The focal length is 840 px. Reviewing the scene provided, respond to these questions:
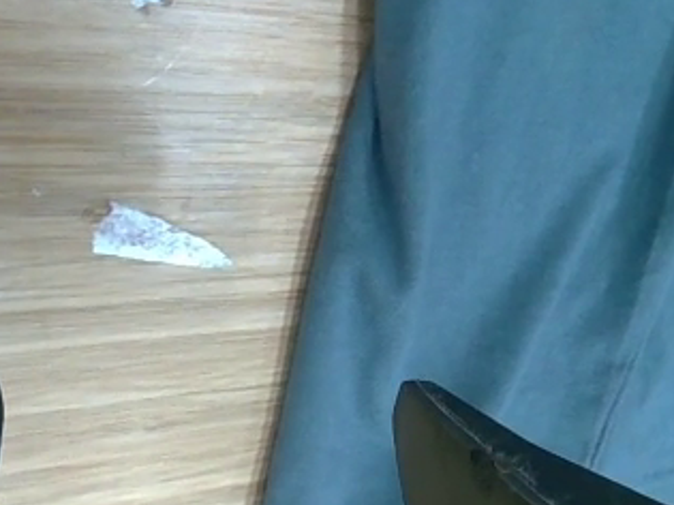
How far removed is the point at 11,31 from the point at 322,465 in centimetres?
14.3

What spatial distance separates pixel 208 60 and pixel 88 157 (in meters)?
0.032

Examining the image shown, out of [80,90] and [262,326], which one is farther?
[262,326]

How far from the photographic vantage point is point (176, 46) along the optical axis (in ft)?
0.559

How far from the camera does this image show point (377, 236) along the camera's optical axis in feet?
0.673

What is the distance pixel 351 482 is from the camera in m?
0.245

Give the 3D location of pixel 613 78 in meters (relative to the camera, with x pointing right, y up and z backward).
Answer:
(0.071, 0.045, -0.232)

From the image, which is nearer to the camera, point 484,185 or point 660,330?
point 484,185

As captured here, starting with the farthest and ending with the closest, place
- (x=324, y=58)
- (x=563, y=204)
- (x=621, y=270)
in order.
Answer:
(x=621, y=270) → (x=563, y=204) → (x=324, y=58)

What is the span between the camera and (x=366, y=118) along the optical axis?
0.196 meters

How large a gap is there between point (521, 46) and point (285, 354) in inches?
3.76

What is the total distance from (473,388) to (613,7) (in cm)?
10.8

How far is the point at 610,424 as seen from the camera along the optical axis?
295mm

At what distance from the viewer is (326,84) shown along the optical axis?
7.58 inches

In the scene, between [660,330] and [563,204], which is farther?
[660,330]

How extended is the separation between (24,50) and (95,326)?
0.065 m

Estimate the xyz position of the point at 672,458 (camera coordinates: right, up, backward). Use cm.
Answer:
(12.7, -7.9, -33.5)

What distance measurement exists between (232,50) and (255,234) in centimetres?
4.5

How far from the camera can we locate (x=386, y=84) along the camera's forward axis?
18.9 cm

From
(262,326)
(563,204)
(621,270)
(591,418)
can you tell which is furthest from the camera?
(591,418)

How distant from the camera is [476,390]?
0.252 meters

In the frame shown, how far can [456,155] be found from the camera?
21.2cm

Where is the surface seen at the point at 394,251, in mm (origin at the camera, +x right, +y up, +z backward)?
(13, 0, -208)
